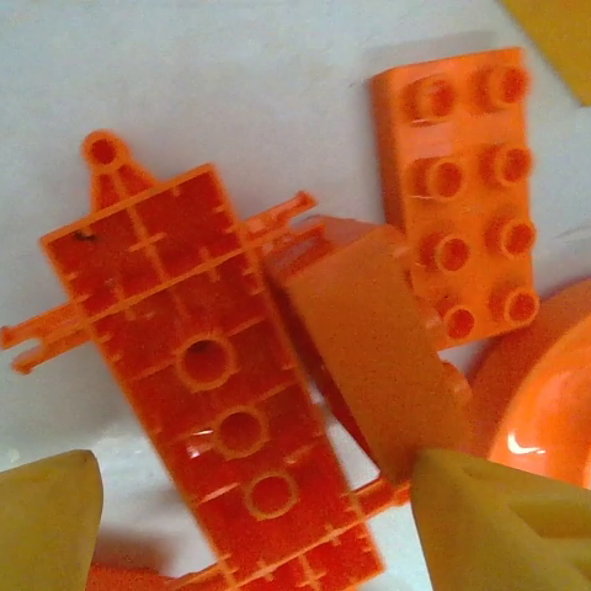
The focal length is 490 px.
- the flat orange plastic brick at (211, 371) lateral displacement relative to the gripper: 0.8 cm left
- Image-frame vertical shift to point the fingers at the flat orange plastic brick at (211, 371): up
- fingertip advance needed to reach the flat orange plastic brick at (211, 371): 0.6 cm
